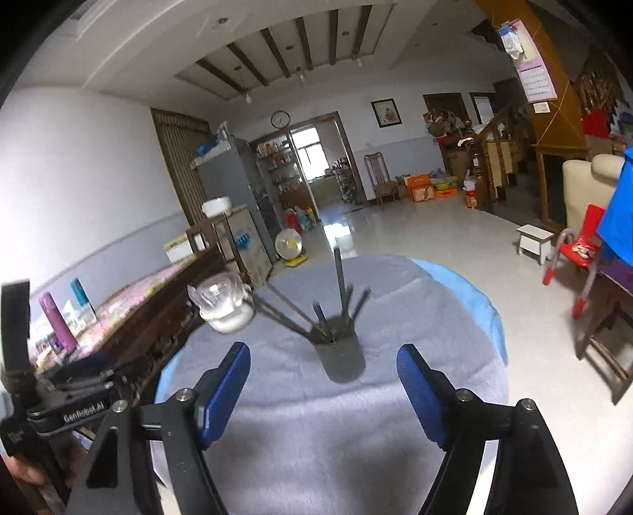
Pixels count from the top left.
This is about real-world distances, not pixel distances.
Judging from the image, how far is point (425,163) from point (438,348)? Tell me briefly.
The distance separating point (425,163) and point (438,348) is roughly 4.619 m.
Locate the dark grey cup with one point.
(340,356)
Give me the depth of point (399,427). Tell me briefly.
The distance from the camera to point (399,427) is 0.287 m.
